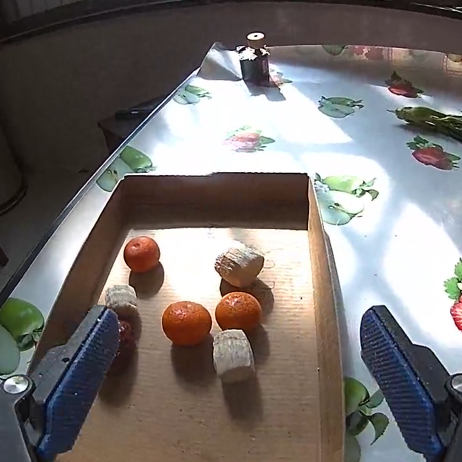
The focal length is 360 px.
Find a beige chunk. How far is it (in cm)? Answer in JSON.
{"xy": [233, 359], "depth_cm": 21.7}
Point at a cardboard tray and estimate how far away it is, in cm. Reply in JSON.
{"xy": [165, 433], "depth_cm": 20.1}
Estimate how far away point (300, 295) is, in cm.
28.6
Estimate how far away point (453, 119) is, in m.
0.475
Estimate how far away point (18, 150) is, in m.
1.836
